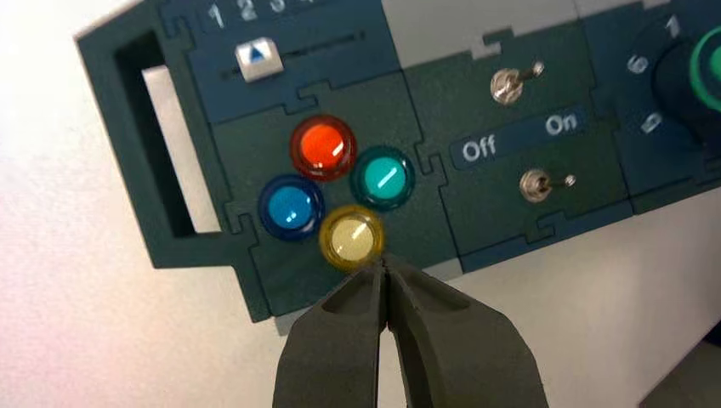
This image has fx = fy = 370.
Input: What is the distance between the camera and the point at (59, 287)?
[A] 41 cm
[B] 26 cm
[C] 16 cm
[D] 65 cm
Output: [B]
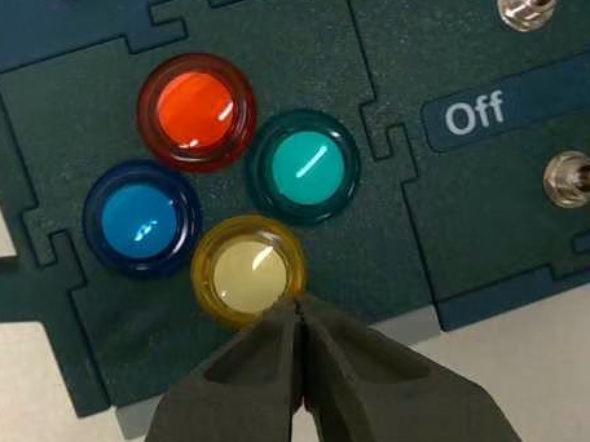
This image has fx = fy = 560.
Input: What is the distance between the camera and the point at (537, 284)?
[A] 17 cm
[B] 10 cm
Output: [A]
